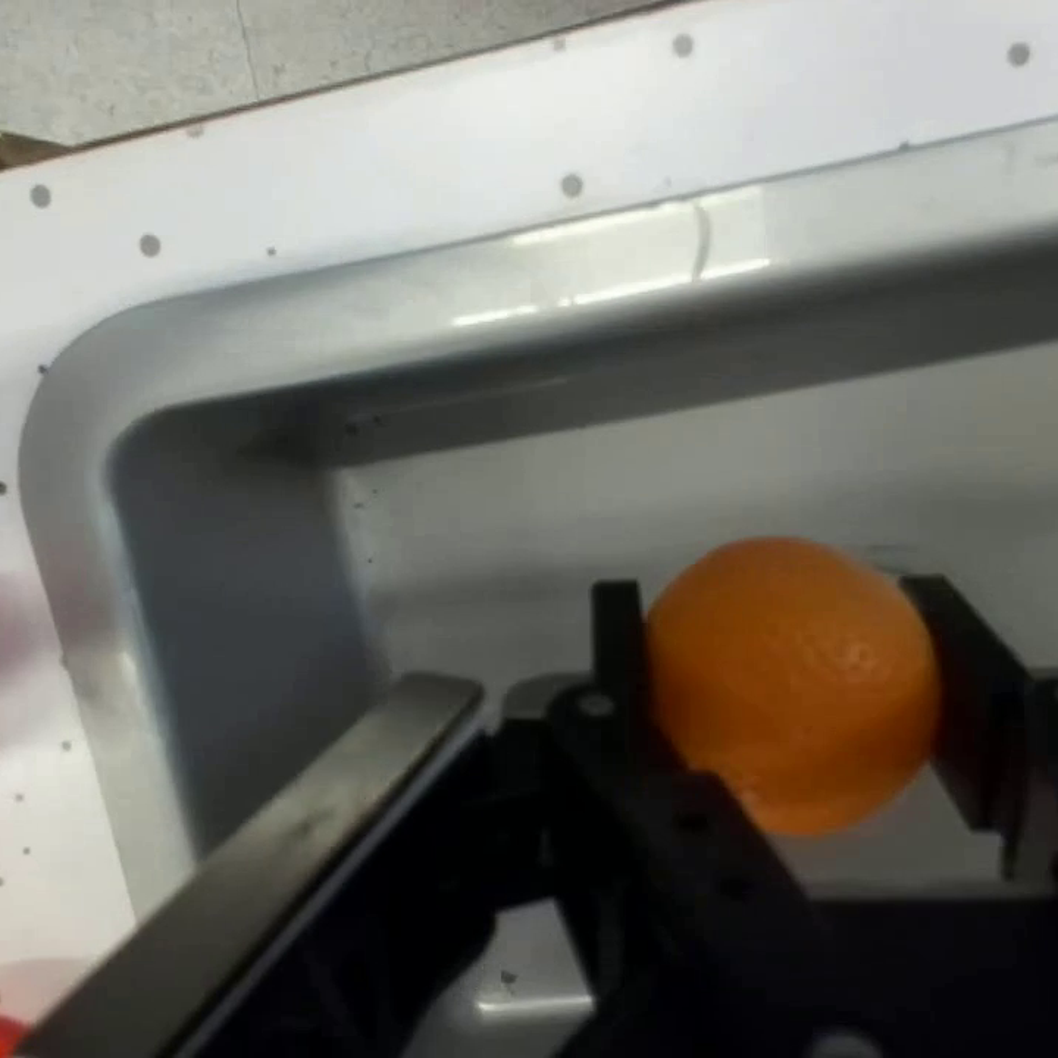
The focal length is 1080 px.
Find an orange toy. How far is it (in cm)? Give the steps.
Location: (794, 670)
Endpoints: (687, 569), (903, 785)
Apparent size = √((903 - 687)² + (785 - 569)²) = 305 px
Real size ≈ 4.1 cm
Depth = focal length × real size / apparent size = 1080 × 4.1 / 305 = 14.5 cm
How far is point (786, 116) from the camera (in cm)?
13.9
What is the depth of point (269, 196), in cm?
15.1
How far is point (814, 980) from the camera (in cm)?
7.4
